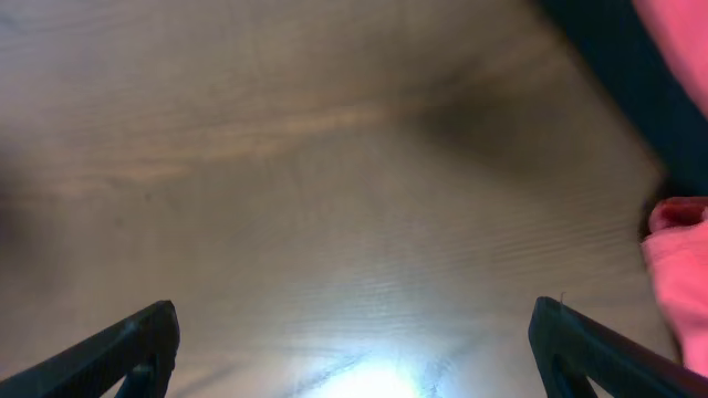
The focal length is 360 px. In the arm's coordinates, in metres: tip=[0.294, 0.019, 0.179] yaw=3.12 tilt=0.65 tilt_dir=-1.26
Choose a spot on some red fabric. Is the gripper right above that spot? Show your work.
Red fabric: at (677, 278)
Spot straight below the gripper: (411, 285)
Gap right in the picture ≈ 0.170 m
Gap up in the picture ≈ 0.008 m
Picture right, in the arm's axes = (cos(yaw), sin(yaw)) = (cos(3.12), sin(3.12)) = (-1.000, 0.022)
Picture up, in the arm's axes = (-sin(yaw), cos(yaw)) = (-0.022, -1.000)
Move = gap right × picture right + gap up × picture up = 0.170 × (-1.000, 0.022) + 0.008 × (-0.022, -1.000) = (-0.170, -0.004) m
Goal = tip + move = (0.294, 0.019) + (-0.170, -0.004) = (0.124, 0.015) m
Distance to move = √((-0.170)² + (-0.004)²) = 0.170 m
Lined up (within 0.02 m)? 0.170 ≥ 0.02, so no
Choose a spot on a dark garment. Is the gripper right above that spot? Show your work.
Dark garment: at (631, 77)
Spot straight below the gripper: (411, 285)
Gap right in the picture ≈ 0.162 m
Gap up in the picture ≈ 0.149 m
Picture right, in the arm's axes = (cos(yaw), sin(yaw)) = (cos(3.12), sin(3.12)) = (-1.000, 0.022)
Picture up, in the arm's axes = (-sin(yaw), cos(yaw)) = (-0.022, -1.000)
Move = gap right × picture right + gap up × picture up = 0.162 × (-1.000, 0.022) + 0.149 × (-0.022, -1.000) = (-0.165, -0.145) m
Goal = tip + move = (0.294, 0.019) + (-0.165, -0.145) = (0.129, -0.126) m
Distance to move = √((-0.165)² + (-0.145)²) = 0.220 m
Lined up (within 0.02 m)? 0.220 ≥ 0.02, so no
